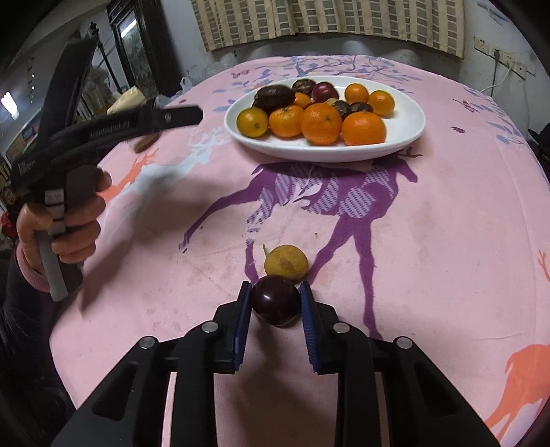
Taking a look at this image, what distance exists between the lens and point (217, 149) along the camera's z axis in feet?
0.828

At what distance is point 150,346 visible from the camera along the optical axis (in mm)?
64

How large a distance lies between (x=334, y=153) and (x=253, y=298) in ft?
0.404

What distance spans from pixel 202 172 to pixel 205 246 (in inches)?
4.20

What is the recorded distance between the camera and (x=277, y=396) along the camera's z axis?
95mm

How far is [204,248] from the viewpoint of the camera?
0.543 feet

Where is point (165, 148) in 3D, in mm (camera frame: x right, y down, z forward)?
(-181, -141, 294)

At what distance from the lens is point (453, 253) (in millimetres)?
118

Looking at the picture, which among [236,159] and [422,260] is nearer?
[422,260]

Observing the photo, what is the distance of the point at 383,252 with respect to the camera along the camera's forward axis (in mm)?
135

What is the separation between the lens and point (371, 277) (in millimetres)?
127

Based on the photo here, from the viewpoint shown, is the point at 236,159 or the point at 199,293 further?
the point at 236,159

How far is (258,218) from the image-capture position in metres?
0.173

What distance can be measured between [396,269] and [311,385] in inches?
3.62

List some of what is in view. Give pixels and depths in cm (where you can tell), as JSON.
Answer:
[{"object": "small yellow-green fruit", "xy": [286, 263], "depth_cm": 12.5}, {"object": "white oval plate", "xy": [409, 134]}, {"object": "dark purple plum", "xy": [276, 304], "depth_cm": 10.9}]

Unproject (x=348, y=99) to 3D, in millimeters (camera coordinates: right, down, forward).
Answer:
(100, -186, 236)

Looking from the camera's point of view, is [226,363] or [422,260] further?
[422,260]

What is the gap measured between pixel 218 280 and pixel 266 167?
0.124m
